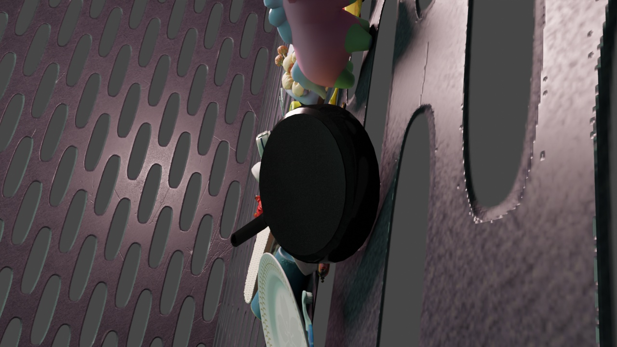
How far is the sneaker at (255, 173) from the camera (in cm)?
70.4
